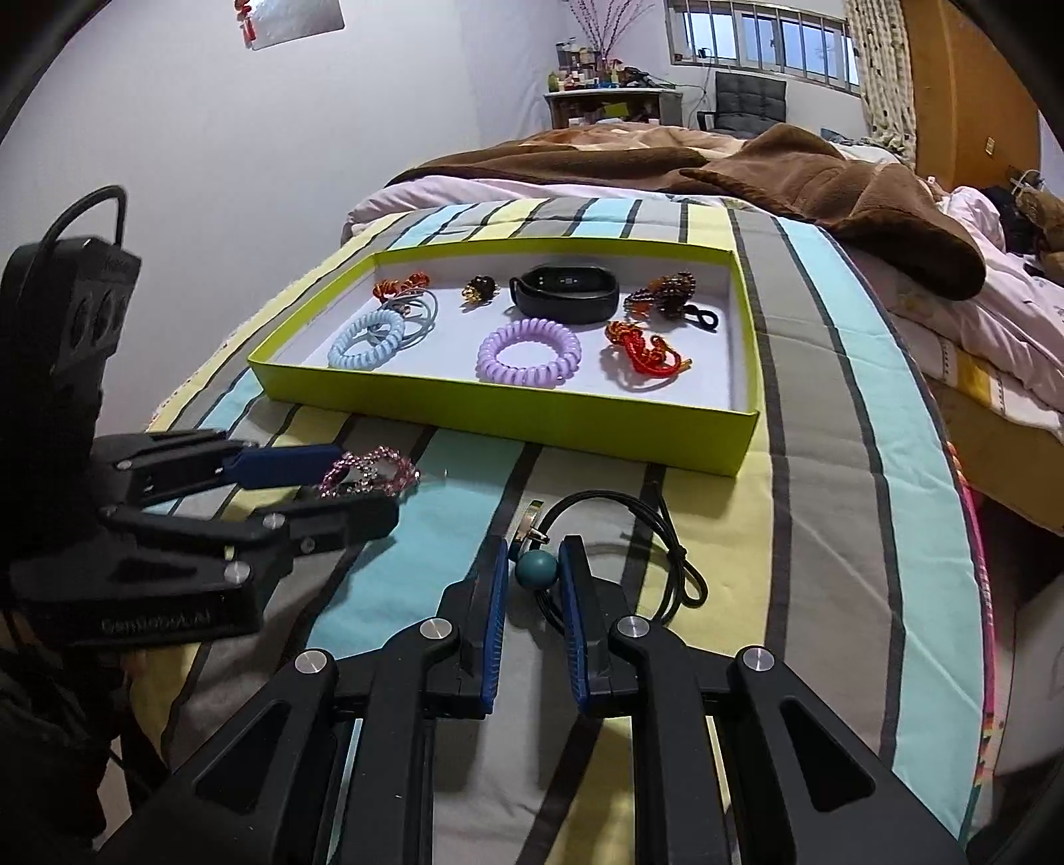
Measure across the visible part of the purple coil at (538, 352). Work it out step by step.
True size ≈ 5.3 cm
Opposite edges: (479, 348), (581, 355)
Size in the image = √((581 − 479)² + (355 − 348)²) = 102 px
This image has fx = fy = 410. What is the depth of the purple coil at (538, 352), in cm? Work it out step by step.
Depth = focal length × true size / size in the image = 410 × 5.3 / 102 = 21.3 cm
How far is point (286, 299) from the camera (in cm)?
35.9
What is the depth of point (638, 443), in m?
0.150
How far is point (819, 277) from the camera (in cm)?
23.9
